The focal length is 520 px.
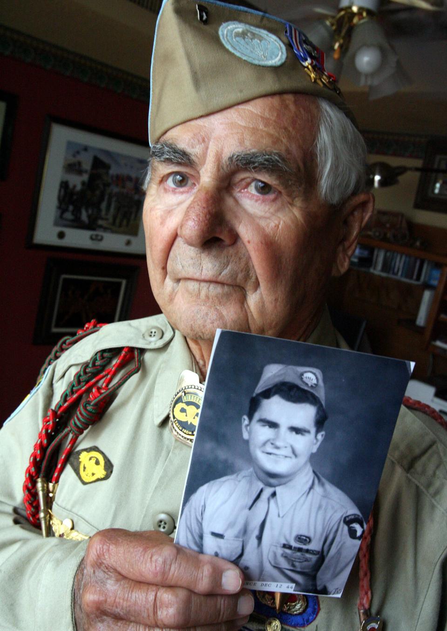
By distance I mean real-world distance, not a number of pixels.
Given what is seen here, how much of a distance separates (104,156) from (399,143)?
6.71 ft

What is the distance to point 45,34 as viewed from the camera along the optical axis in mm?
2107

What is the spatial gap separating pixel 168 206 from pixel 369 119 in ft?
8.81

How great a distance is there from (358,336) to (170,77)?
2443 millimetres

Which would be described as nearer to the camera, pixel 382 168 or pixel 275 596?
pixel 275 596

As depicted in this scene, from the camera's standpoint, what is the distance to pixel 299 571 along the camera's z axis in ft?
1.79

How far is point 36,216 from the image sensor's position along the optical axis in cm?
236

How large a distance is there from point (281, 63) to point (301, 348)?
0.47m

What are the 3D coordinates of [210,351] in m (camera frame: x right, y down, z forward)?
(-0.02, 0.05, 0.79)

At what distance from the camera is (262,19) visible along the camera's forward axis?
0.81 m

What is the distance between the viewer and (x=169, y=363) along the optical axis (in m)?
0.83

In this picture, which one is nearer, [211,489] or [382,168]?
[211,489]

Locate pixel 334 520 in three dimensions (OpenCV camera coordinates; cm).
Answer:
(11, 21, 54)

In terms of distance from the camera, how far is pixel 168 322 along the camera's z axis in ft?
2.89

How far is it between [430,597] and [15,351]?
7.36 ft

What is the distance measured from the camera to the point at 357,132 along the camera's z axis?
2.72 feet

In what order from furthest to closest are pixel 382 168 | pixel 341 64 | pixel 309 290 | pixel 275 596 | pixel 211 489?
1. pixel 382 168
2. pixel 341 64
3. pixel 309 290
4. pixel 275 596
5. pixel 211 489

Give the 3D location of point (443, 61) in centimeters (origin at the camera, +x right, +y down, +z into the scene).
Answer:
(83, -95, 197)

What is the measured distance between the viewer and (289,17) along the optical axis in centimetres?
187

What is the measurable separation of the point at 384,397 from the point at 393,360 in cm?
4

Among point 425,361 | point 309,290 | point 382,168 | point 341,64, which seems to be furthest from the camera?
point 425,361

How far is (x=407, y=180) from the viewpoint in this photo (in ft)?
11.7

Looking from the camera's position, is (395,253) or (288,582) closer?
(288,582)
